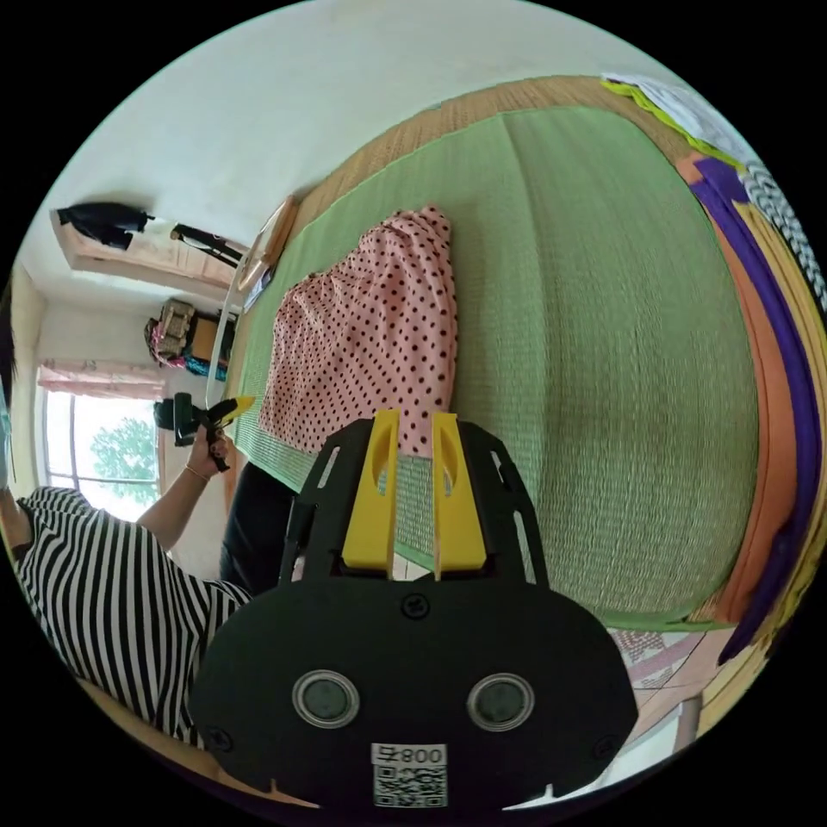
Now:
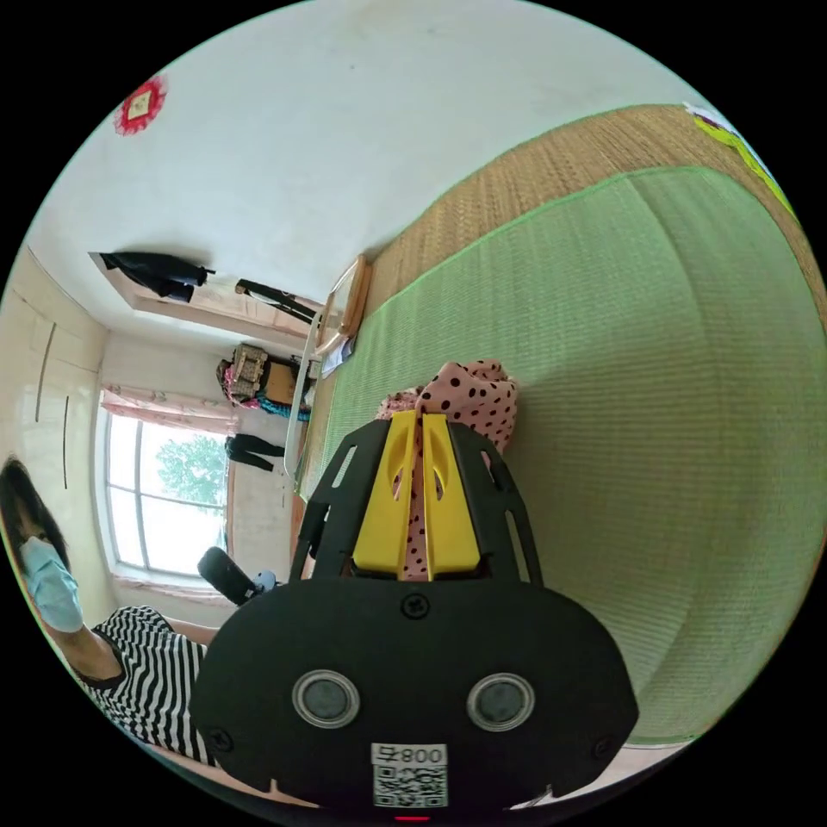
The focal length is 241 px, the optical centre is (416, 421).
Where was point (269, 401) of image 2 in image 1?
[194, 358]
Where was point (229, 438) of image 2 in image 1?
[157, 404]
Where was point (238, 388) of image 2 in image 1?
[165, 346]
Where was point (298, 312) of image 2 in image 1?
[226, 256]
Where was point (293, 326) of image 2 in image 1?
[220, 275]
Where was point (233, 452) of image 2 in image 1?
[162, 419]
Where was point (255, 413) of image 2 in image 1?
[181, 373]
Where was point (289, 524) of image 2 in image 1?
[223, 493]
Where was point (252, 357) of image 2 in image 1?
[180, 313]
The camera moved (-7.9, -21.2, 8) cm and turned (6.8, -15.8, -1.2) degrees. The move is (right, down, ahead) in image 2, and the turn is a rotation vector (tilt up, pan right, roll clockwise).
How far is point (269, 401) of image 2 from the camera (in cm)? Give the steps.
Same point in image 1: (194, 358)
Lens distortion: too large to triangulate
Depth ≈ 240.1 cm
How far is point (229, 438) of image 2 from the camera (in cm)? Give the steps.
Same point in image 1: (157, 404)
Lens distortion: too large to triangulate
Depth ≈ 263.5 cm
